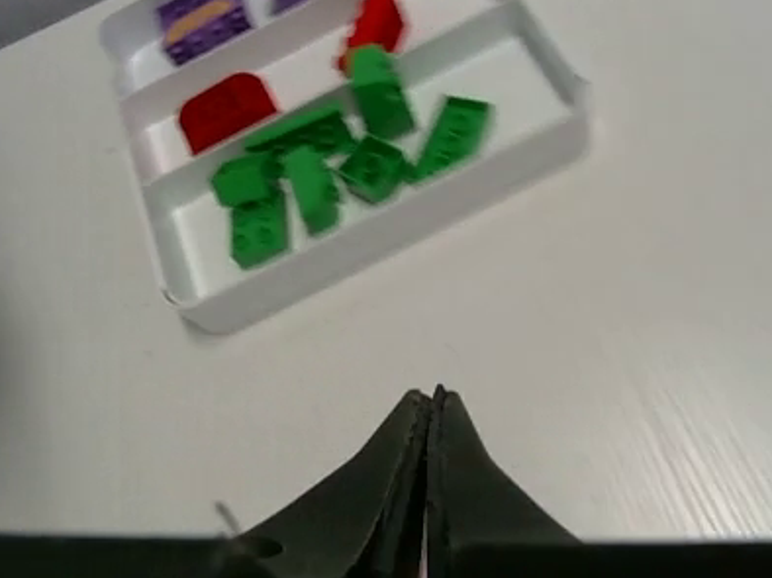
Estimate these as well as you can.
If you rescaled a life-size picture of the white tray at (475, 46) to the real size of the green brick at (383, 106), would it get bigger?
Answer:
no
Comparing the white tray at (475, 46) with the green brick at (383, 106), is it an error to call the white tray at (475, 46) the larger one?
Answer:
no
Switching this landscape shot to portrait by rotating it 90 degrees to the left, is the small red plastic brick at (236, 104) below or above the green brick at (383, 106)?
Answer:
below
